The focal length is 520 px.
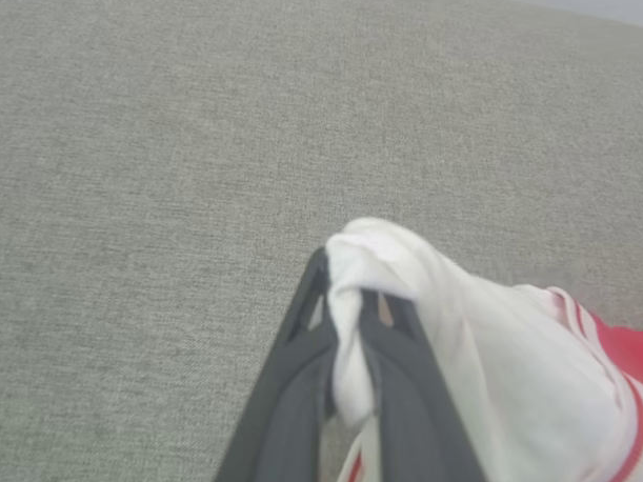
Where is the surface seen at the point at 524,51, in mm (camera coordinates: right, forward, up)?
(144, 350, 136)

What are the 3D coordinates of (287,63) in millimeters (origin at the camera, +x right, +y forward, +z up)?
(-20, 302, 104)

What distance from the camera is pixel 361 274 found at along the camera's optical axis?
0.275ft

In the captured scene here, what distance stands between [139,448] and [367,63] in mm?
239

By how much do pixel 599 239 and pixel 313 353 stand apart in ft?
0.703

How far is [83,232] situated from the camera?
21.8 centimetres

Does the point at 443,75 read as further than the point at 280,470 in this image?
Yes

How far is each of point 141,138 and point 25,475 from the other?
147 mm

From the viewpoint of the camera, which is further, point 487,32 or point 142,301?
point 487,32

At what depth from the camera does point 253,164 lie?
0.247 m

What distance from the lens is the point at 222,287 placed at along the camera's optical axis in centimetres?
20.8

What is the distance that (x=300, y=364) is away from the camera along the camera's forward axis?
7.4 centimetres

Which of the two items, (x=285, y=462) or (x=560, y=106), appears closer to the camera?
(x=285, y=462)

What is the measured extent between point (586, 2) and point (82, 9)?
1.845 feet

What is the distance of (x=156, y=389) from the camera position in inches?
7.32

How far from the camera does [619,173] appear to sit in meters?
0.272

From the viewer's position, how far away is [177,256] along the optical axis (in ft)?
0.705
